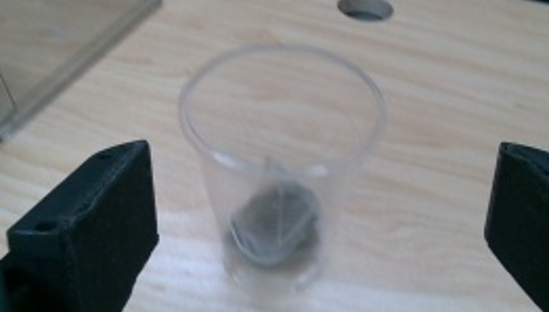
Which one is closer to the lens, the surface at (x=267, y=80) or the surface at (x=187, y=19), in this image? Answer in a sentence.
Answer:
Pretty sure it's the surface at (x=267, y=80).
Estimate the camera's range to the surface at (x=363, y=206). Tell me briefly.
Answer:
Looks like 24.6 cm.
Please tell me the depth of the surface at (x=520, y=32) as seen from the camera. Tell me briefly.
Answer:
Approximately 38.0 cm.
